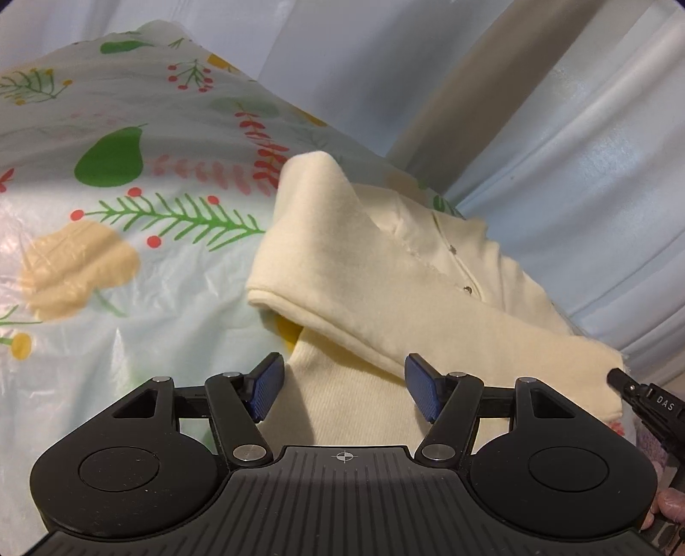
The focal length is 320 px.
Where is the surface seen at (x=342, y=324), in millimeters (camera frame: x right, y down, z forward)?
(-1, 21, 163)

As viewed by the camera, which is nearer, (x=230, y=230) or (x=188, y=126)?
(x=230, y=230)

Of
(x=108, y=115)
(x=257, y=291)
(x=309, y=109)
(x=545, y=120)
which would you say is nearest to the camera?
(x=257, y=291)

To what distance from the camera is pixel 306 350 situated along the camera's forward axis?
17.6 cm

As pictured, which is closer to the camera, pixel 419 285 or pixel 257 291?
pixel 257 291

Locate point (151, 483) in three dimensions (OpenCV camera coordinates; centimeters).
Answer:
(-3.8, 3.9, 4.5)

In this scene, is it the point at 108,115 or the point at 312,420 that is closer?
the point at 312,420

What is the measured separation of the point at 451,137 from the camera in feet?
1.248

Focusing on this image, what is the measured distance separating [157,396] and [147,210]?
0.150 metres

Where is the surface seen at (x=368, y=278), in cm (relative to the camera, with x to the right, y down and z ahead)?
(1.4, -0.2, 19.0)

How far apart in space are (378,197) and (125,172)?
0.764 ft

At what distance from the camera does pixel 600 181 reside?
0.339 metres

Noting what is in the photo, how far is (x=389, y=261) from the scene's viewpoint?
20.8 centimetres

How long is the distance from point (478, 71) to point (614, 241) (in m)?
0.350

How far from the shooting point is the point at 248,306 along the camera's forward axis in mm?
182

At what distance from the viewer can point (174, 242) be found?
180 millimetres

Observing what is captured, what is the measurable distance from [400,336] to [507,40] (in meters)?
0.358

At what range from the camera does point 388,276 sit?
7.93 inches

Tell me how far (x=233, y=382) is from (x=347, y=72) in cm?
40.2

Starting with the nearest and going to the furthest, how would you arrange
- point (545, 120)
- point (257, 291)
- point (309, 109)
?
point (257, 291) < point (545, 120) < point (309, 109)

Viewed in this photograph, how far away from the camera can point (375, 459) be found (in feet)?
0.198

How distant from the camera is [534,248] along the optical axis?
1.510ft

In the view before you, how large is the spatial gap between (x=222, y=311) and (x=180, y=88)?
0.283 meters
